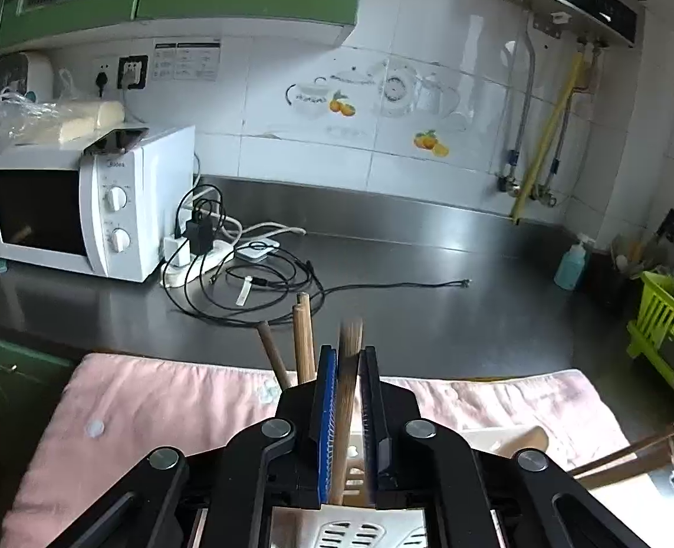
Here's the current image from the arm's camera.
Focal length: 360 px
Need to know the nearer one: the spot at pixel 535,44 or the spot at pixel 543,177.
Answer: spot at pixel 535,44
Does the camera see the pink cloth seen at 169,415 from a shorter distance than the spot at pixel 606,19? Return a boolean.
Answer: true
What's the depth of the spot at pixel 490,490 in this frame, in cm?
Answer: 6.5
Estimate how far from the lens the spot at pixel 135,62 is. I need it in cm.
Answer: 69.0
How far back from the lens is the spot at pixel 324,241, in cm?
Answer: 89.5
Where along the depth axis is the spot at pixel 439,81, counting from the camera, in cm?
Answer: 78.3
Straight-line distance, the spot at pixel 490,490 to the pink cloth seen at 169,415, in cm?
Answer: 39.2
